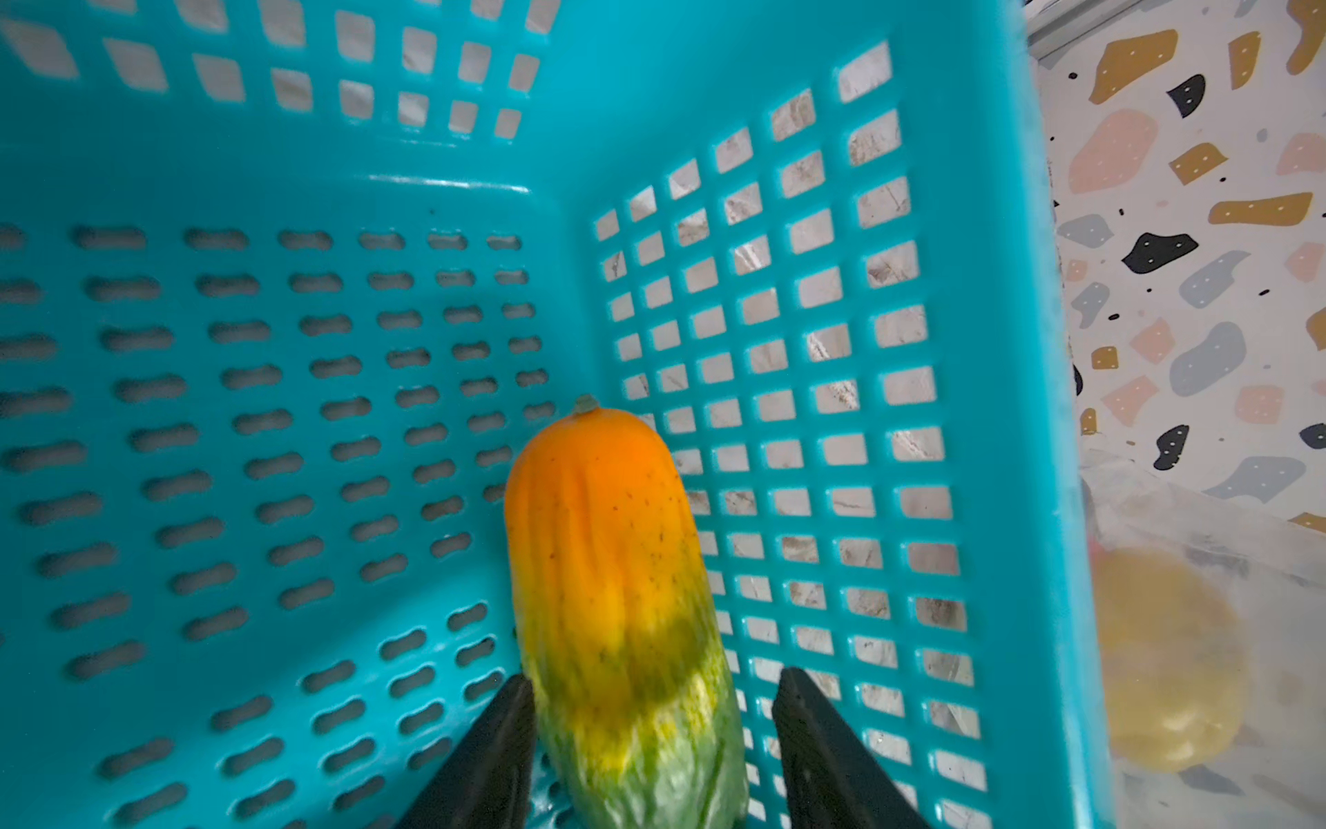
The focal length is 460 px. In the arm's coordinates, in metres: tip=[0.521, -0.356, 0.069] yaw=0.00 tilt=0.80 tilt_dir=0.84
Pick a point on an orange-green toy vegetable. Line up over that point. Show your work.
Orange-green toy vegetable: pixel (609, 559)
Where the gripper would land: (645, 702)
Gap right in the image ~ -0.008 m
Gap up in the image ~ 0.028 m
Image right, in the arm's axes = (cos(yaw), sin(yaw)) = (cos(0.00), sin(0.00)) = (1.000, 0.000)
Image up, in the arm's axes = (-sin(yaw), cos(yaw)) = (0.000, 1.000)
Move = gap right * image right + gap up * image up = -0.008 * (1.000, 0.000) + 0.028 * (0.000, 1.000) = (-0.008, 0.028) m
Goal = tip + move = (0.521, -0.356) + (-0.008, 0.028) = (0.513, -0.328) m
Length of the move = sqrt((-0.008)**2 + 0.028**2) = 0.029 m
Lined up before moving (within 0.02 m)? 0.029 >= 0.02, so no
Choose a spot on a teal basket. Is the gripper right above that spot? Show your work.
Teal basket: pixel (286, 180)
Where the gripper would land: (645, 702)
Gap right in the image ~ -0.066 m
Gap up in the image ~ 0.105 m
Image right, in the arm's axes = (cos(yaw), sin(yaw)) = (cos(0.00), sin(0.00)) = (1.000, 0.000)
Image up, in the arm's axes = (-sin(yaw), cos(yaw)) = (0.000, 1.000)
Move = gap right * image right + gap up * image up = -0.066 * (1.000, 0.000) + 0.105 * (0.000, 1.000) = (-0.066, 0.105) m
Goal = tip + move = (0.521, -0.356) + (-0.066, 0.105) = (0.455, -0.251) m
Length of the move = sqrt((-0.066)**2 + 0.105**2) = 0.124 m
Lined up (within 0.02 m)? 0.124 >= 0.02, so no
